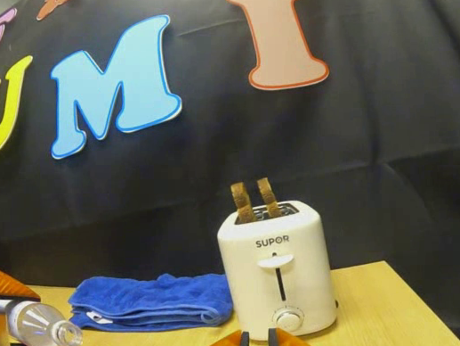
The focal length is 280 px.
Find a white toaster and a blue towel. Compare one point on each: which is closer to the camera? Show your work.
White toaster: at (275, 255), depth: about 29.1 cm
Blue towel: at (117, 304), depth: about 43.7 cm
Comparison: 29.1 < 43.7
Closer: white toaster
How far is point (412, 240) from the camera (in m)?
0.477
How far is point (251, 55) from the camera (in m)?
0.483
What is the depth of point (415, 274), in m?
0.480
